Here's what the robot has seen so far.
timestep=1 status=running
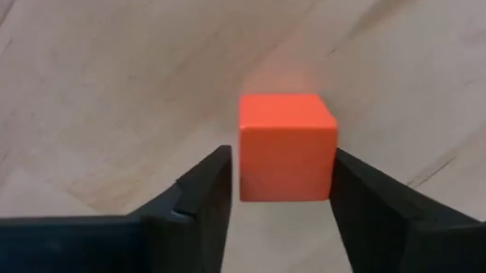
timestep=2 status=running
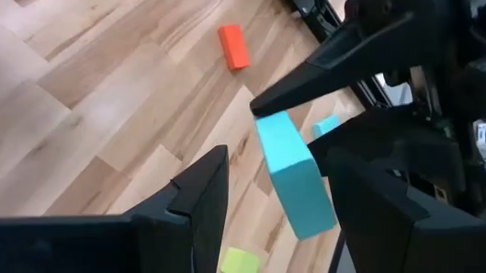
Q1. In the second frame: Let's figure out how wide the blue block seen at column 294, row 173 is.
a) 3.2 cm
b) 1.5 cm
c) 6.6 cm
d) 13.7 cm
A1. b)

